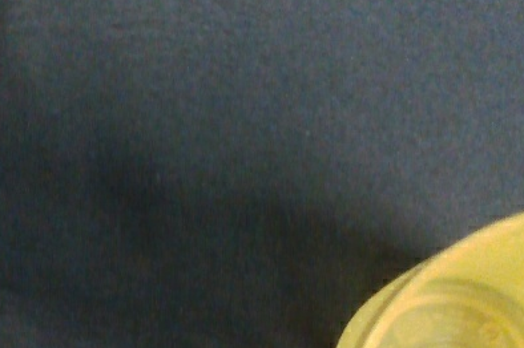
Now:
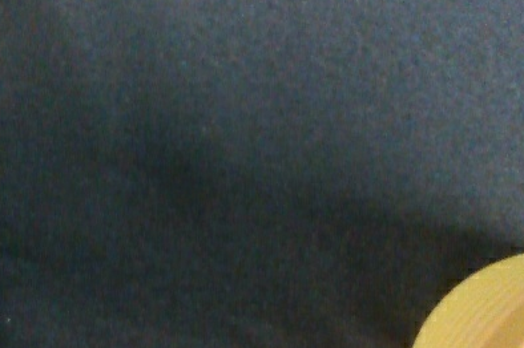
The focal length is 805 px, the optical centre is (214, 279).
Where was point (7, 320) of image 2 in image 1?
out of view
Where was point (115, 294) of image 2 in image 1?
[85, 317]
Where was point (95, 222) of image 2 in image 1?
[67, 257]
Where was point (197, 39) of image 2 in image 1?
[149, 101]
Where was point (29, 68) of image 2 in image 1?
[9, 129]
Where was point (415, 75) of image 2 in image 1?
[332, 127]
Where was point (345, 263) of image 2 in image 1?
[278, 287]
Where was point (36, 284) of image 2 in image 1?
[19, 311]
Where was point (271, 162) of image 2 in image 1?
[215, 203]
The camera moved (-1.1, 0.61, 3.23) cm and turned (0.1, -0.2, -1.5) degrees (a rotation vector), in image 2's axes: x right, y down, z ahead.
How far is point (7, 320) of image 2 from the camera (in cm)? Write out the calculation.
Same point in image 1: out of view, so can't triangulate
Depth by eye ≈ 17.3 cm
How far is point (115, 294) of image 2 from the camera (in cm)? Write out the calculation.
Same point in image 1: (85, 317)
Lens distortion: small
Corrected for the turn = (85, 317) rotated by (-0.1, 0.2, 1.5) degrees = (87, 315)
Shift in x = 87 − 115 = -28 px
Pixels from centre = 87 − 214 = -127 px
Depth = (focal length × move right − pixels from centre × move ahead) ÷ shift = (805 × (-1.1) − (-127) × 3.23) ÷ (-28) = (-885.5 − (-410.21)) ÷ (-28) = -475.29 ÷ (-28) = 17.0 cm
